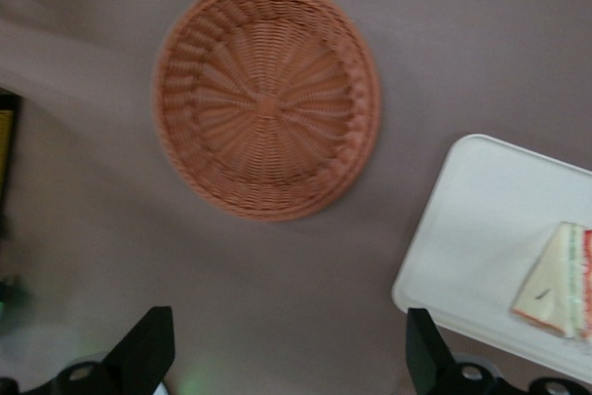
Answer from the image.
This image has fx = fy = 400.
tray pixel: 484,211
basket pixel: 267,99
